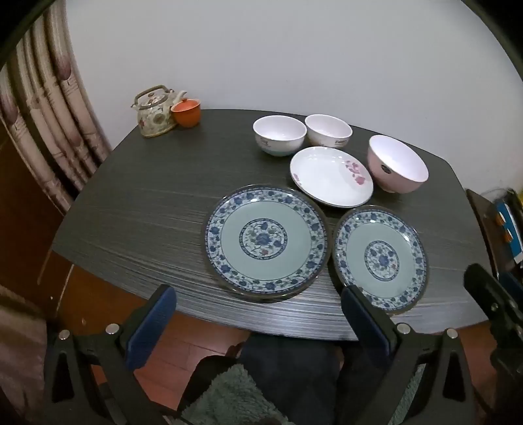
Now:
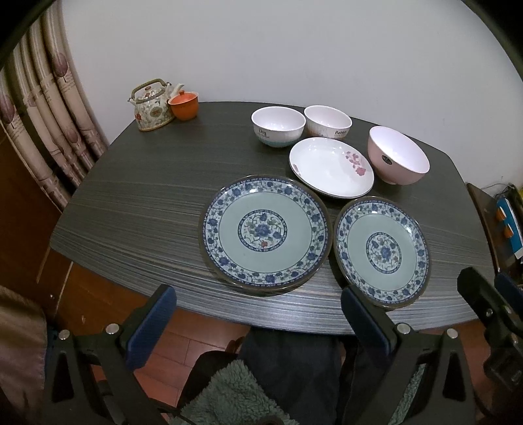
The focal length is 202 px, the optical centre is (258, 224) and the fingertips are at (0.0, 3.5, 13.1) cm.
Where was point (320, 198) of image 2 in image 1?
[320, 208]
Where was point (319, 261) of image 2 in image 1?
[318, 269]
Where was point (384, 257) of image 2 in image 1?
[382, 265]
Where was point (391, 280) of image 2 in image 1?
[388, 287]
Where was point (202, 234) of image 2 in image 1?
[205, 241]
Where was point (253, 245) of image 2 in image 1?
[254, 253]
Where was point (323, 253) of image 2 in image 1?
[322, 261]
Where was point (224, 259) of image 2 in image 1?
[226, 266]
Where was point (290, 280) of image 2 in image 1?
[289, 287]
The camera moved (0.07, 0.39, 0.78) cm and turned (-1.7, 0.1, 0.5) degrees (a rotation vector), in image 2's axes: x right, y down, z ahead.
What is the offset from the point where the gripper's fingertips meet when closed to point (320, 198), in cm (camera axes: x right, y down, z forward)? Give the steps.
Same point in image 1: (320, 208)
Lens distortion: small
With the camera's turn undone = (320, 208) rotated by (1.7, -0.1, -0.5) degrees = (320, 201)
Shift in y = 201 - 198 = 3 px, too small to triangulate
Depth by eye: about 30.8 cm
Right of the camera: about 9.8 cm
Down from the camera: about -4.1 cm
Offset = (right, down, depth) - fingertips = (9.8, -4.1, 30.8) - (0.0, 3.5, 13.1) = (9.8, -7.6, 17.7) cm
Between the fingers? no
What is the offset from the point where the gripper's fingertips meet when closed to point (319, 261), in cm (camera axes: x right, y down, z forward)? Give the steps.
Same point in image 1: (318, 269)
Lens distortion: small
With the camera's turn undone = (318, 269) rotated by (1.7, -0.1, -0.5) degrees = (318, 262)
Shift in x = 318 - 319 = -1 px, too small to triangulate
Depth by eye: about 25.5 cm
Right of the camera: about 8.0 cm
Down from the camera: about 4.9 cm
Offset = (right, down, depth) - fingertips = (8.0, 4.9, 25.5) - (0.0, 3.5, 13.1) = (8.0, 1.4, 12.4) cm
Between the fingers? no
